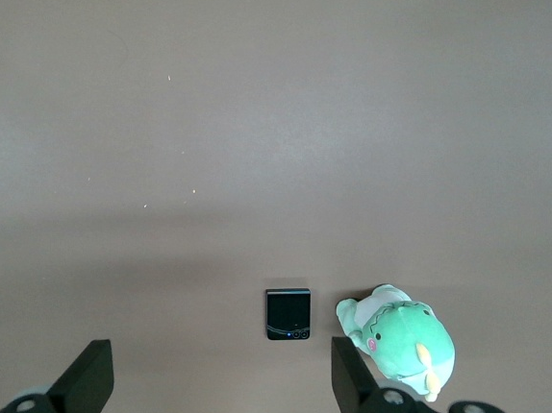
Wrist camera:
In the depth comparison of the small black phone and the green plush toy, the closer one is the green plush toy.
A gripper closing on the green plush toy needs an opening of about 3.8 inches.
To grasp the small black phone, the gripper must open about 2.8 inches.
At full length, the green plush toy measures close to 6.2 inches.
